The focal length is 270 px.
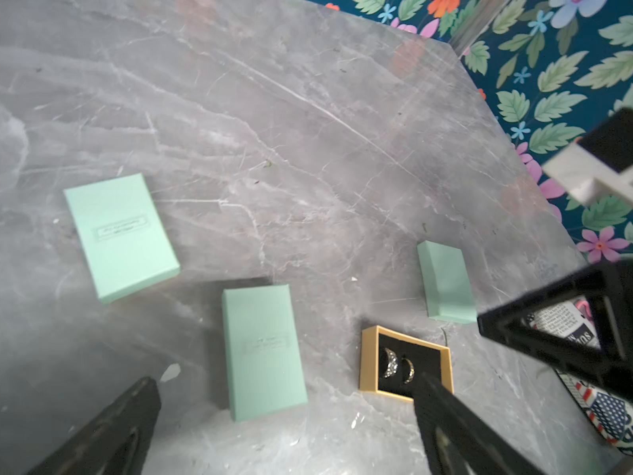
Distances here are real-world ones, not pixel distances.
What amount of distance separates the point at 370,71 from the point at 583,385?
0.474 m

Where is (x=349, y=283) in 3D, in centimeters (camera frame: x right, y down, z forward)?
(3.0, 4.3, 26.7)

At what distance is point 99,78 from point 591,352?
0.418 meters

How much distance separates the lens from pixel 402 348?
0.242m

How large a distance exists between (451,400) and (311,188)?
23.6 centimetres

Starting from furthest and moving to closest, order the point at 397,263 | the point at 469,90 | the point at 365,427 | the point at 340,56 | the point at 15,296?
the point at 469,90 > the point at 340,56 > the point at 397,263 > the point at 365,427 > the point at 15,296

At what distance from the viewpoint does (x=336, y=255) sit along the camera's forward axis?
10.77 inches

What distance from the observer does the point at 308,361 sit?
21.9 centimetres

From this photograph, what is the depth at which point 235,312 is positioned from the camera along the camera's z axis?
18.3 centimetres

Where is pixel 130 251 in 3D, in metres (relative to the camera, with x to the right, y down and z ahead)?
(-0.127, 0.009, 0.170)

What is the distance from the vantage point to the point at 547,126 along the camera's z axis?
0.561 m

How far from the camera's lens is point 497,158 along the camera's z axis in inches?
19.95

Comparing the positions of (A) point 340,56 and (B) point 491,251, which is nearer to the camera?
(B) point 491,251

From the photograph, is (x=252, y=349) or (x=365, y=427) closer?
(x=252, y=349)

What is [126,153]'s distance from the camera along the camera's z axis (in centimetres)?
22.4

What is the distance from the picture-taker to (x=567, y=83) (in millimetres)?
531

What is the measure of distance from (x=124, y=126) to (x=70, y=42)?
0.110m
